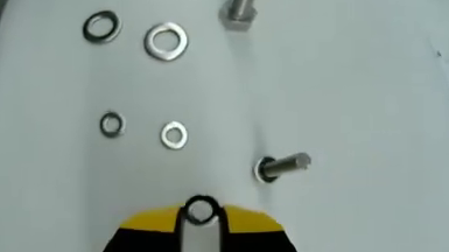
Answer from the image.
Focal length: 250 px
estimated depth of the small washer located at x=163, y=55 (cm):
19
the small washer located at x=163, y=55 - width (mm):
35
